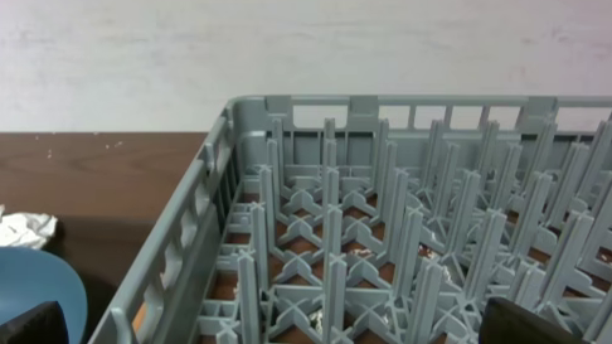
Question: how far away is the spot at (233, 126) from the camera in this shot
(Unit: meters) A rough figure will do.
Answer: 0.44m or so.

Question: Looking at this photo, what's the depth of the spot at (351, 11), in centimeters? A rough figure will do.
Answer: It's 55cm away.

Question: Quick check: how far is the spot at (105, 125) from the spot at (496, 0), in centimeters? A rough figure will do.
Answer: Around 58cm, point to point.

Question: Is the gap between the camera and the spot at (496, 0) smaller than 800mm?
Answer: yes

